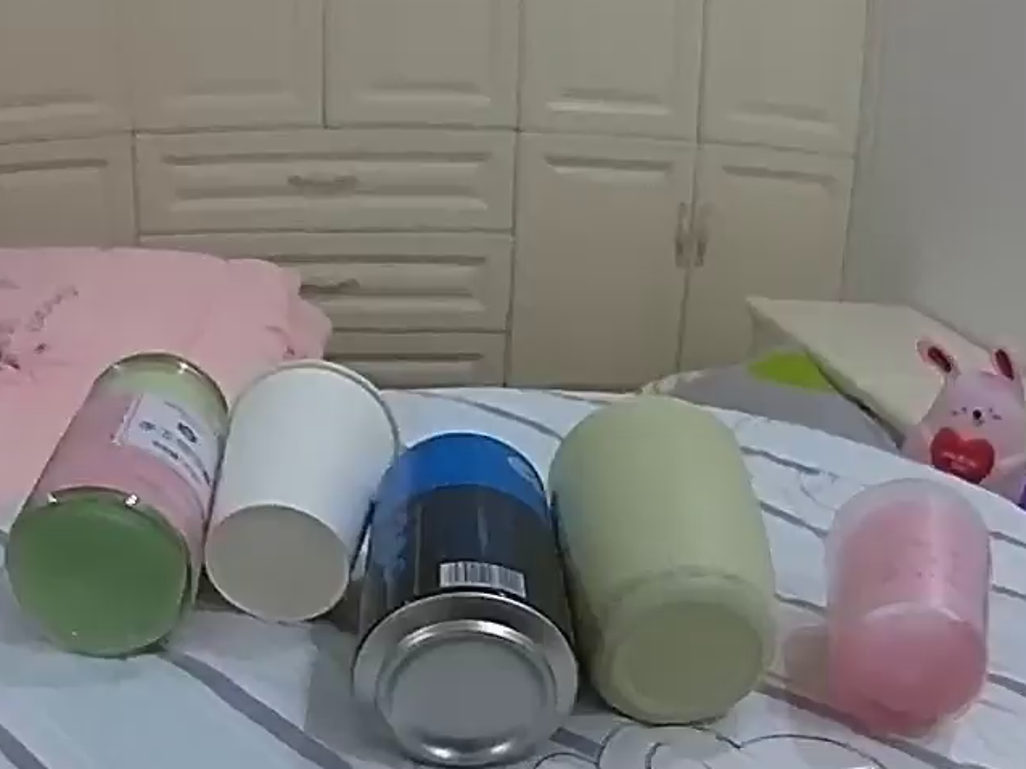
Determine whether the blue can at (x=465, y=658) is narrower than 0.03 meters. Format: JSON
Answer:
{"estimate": false}
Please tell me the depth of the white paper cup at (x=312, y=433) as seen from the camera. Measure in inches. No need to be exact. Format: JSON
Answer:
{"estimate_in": 15}
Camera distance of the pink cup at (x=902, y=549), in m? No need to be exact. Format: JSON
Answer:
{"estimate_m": 0.30}
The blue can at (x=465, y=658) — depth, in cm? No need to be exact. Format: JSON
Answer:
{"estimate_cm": 27}
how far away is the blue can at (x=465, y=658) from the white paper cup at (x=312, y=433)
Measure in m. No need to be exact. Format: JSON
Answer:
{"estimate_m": 0.13}
